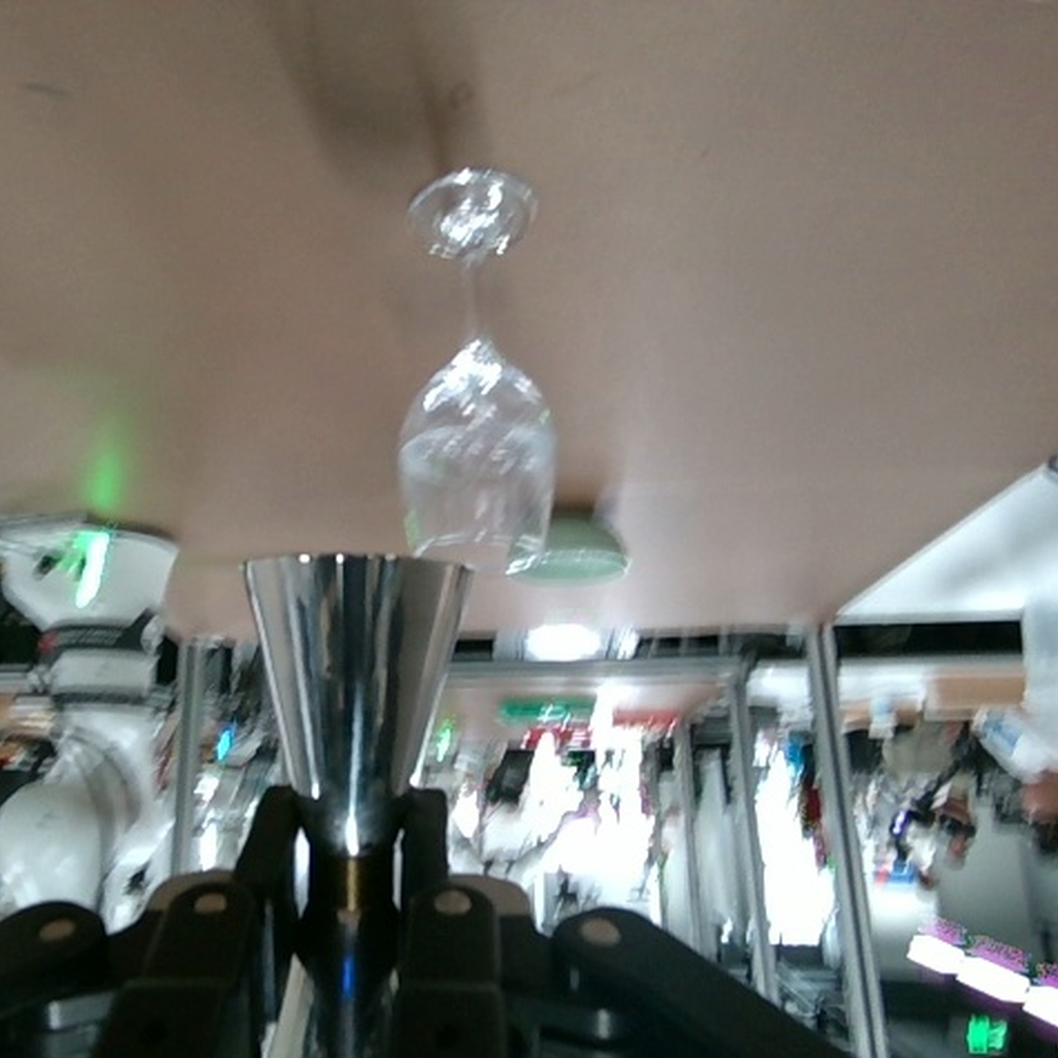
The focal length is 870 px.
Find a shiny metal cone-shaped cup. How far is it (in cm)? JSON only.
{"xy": [357, 629], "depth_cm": 14.0}
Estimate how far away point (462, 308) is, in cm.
56.9
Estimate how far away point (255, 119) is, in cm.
40.9
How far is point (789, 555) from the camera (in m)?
1.16
